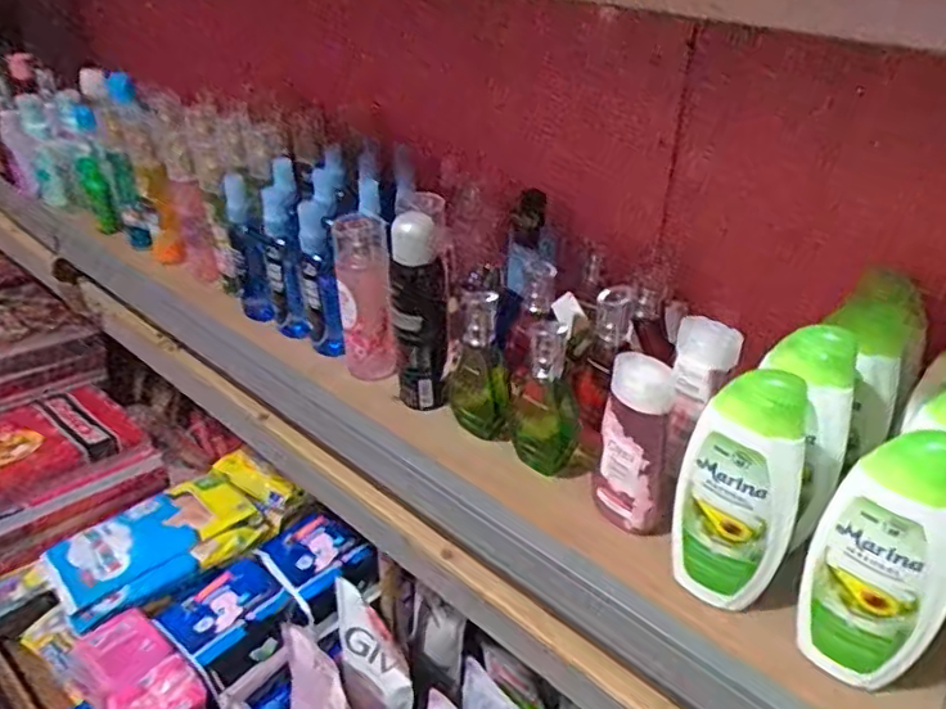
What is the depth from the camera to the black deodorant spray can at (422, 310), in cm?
58.9
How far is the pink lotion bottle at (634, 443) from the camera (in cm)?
49.8
